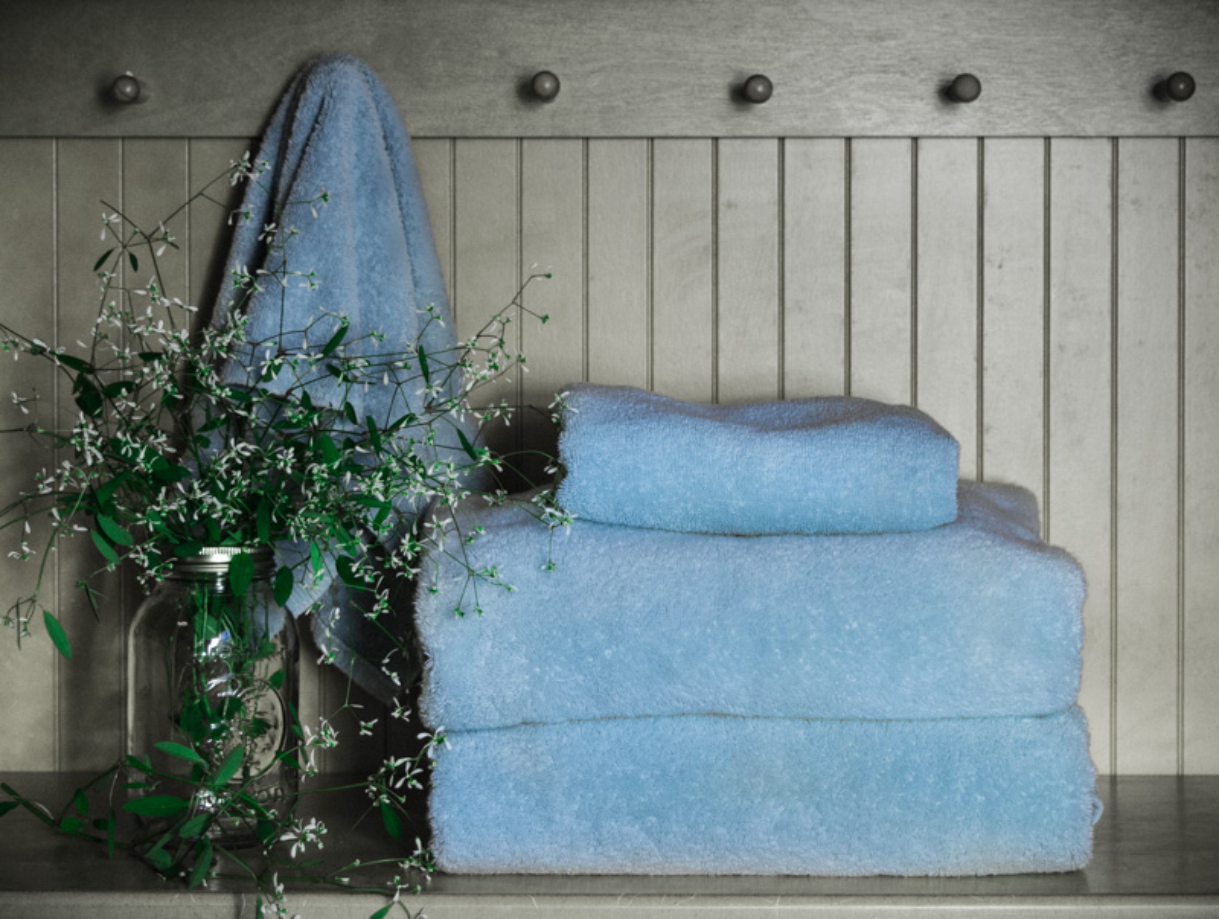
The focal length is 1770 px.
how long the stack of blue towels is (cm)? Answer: 37.1
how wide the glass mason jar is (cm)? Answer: 10.2
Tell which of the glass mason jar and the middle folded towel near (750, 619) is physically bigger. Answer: middle folded towel
